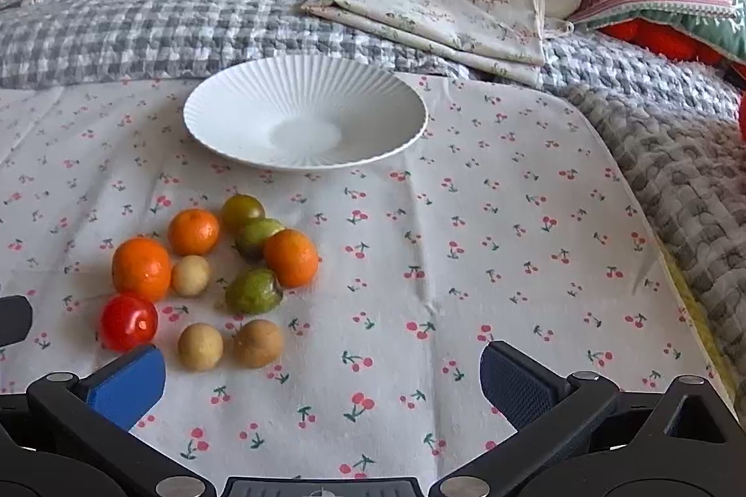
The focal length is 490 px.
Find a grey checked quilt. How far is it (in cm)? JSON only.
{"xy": [169, 17], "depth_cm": 54.8}
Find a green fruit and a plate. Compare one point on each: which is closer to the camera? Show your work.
Green fruit: pixel (256, 292), depth ≈ 28.3 cm
Plate: pixel (292, 110), depth ≈ 47.2 cm
Compare the depths: 28.3 < 47.2
Closer to the camera: green fruit
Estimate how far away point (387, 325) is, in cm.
29.2
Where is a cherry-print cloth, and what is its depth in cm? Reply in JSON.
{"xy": [509, 228], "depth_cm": 36.0}
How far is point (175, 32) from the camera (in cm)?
53.4
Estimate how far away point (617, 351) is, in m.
0.26
